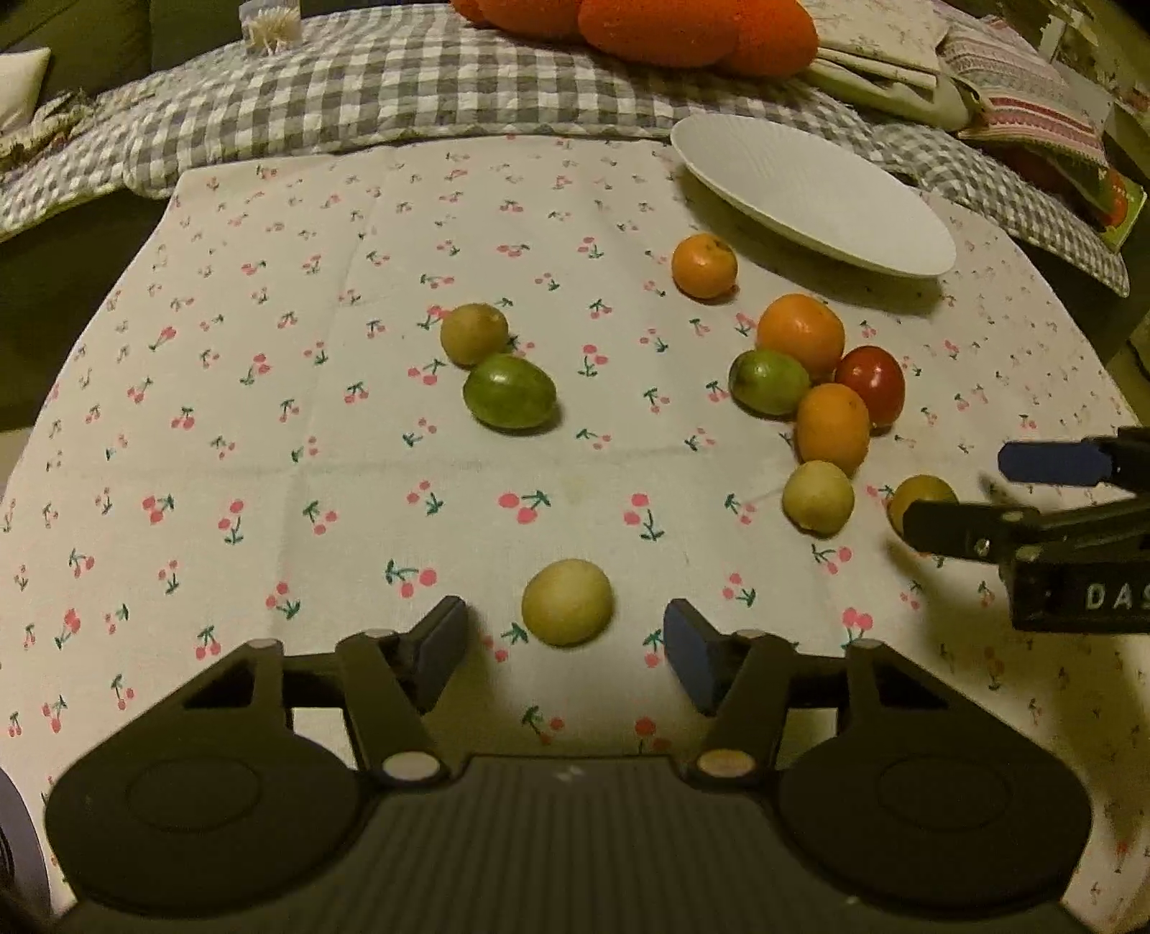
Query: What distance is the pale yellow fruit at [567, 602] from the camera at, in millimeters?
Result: 151mm
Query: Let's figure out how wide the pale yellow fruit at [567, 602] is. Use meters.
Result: 0.028m
